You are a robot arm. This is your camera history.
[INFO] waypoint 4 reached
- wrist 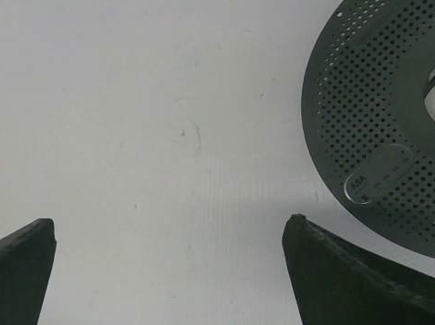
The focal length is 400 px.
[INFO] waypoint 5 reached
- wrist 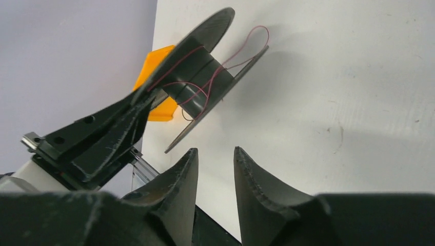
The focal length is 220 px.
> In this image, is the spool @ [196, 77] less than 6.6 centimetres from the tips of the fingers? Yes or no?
No.
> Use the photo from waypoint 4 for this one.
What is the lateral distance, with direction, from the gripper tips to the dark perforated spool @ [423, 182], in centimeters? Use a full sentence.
Compared with the fingertips, the dark perforated spool @ [423, 182] sits off to the side by 14.9 centimetres to the right.
